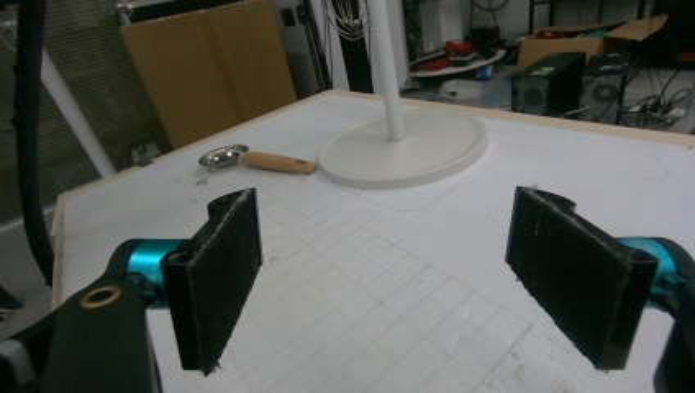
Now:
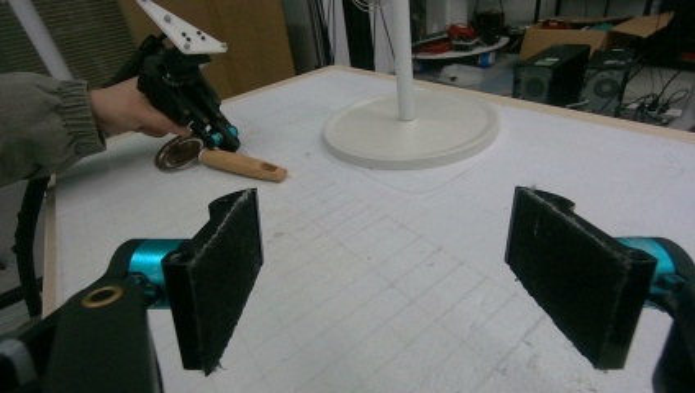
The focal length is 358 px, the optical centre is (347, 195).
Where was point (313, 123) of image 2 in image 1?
[309, 148]
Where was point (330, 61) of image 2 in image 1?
[329, 86]
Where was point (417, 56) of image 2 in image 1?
[415, 74]
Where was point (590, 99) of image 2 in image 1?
[590, 104]
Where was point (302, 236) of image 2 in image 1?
[296, 260]
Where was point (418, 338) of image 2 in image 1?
[406, 355]
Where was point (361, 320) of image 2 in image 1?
[351, 339]
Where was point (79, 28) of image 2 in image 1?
[90, 71]
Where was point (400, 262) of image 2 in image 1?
[390, 280]
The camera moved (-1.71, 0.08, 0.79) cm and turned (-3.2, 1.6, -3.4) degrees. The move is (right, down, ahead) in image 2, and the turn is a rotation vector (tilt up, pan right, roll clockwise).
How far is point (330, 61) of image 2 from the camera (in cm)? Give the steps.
Match in image 1: (329, 86)
Lens distortion: small
Corrected for the turn = (329, 86) rotated by (3.2, -1.6, 3.4) degrees = (326, 62)
Disparity in x = 326 - 330 = -4 px, too small to triangulate
Depth by eye ≈ 150.7 cm
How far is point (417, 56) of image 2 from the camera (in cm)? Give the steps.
Match in image 1: (415, 74)
Lens distortion: small
Corrected for the turn = (415, 74) rotated by (3.2, -1.6, 3.4) degrees = (414, 56)
Disparity in x = 414 - 417 = -3 px, too small to triangulate
Depth by eye ≈ 275.7 cm
